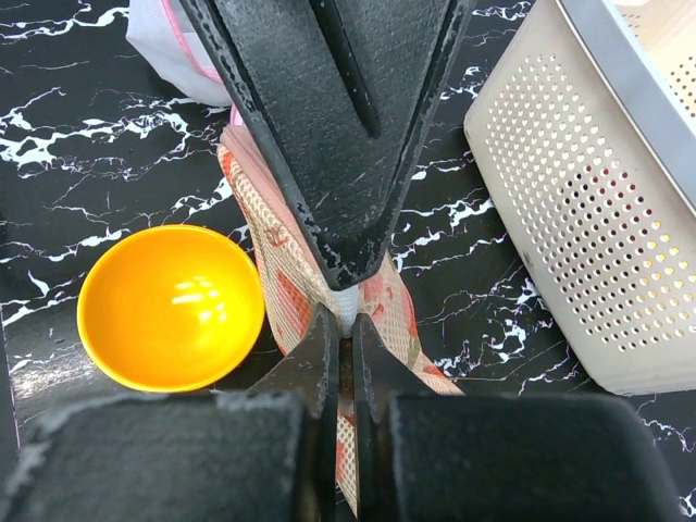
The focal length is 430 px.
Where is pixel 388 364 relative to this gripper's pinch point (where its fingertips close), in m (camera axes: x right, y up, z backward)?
(0.010, -0.003, 0.053)

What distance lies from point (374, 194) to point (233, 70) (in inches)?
1.52

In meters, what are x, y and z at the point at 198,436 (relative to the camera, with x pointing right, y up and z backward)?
(-0.012, -0.013, -0.033)

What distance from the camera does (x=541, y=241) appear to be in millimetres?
385

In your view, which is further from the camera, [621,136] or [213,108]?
[213,108]

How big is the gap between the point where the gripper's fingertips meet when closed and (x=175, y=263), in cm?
19.5

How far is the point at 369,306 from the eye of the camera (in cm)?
15.1

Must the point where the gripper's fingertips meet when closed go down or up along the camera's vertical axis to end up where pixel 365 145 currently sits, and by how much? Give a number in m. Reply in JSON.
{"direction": "up", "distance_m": 0.046}

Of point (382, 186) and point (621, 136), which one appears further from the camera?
point (621, 136)

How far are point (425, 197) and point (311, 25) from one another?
35.3 centimetres

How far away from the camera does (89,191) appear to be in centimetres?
34.2

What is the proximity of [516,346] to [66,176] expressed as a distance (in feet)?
1.345

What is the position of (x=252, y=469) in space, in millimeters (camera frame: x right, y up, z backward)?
(-9, -19, -39)

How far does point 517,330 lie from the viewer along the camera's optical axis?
1.291ft

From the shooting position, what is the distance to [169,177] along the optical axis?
0.365 meters

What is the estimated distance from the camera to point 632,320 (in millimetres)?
324

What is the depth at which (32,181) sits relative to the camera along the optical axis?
33.4 centimetres

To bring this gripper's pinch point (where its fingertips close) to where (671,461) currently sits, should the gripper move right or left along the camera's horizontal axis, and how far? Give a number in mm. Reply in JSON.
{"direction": "right", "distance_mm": 25}

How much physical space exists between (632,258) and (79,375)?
40.1 centimetres

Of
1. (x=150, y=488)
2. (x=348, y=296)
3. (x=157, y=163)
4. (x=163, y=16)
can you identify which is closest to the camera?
(x=150, y=488)

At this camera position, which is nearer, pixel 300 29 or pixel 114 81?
pixel 300 29

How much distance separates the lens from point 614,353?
349mm

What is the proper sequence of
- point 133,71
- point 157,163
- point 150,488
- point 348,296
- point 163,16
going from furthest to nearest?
point 133,71, point 157,163, point 163,16, point 348,296, point 150,488

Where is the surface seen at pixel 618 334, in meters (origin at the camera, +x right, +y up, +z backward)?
(0.214, -0.055, -0.339)

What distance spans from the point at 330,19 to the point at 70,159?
13.84 inches

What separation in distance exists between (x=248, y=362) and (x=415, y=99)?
27.1 cm

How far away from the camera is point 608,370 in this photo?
1.185 ft
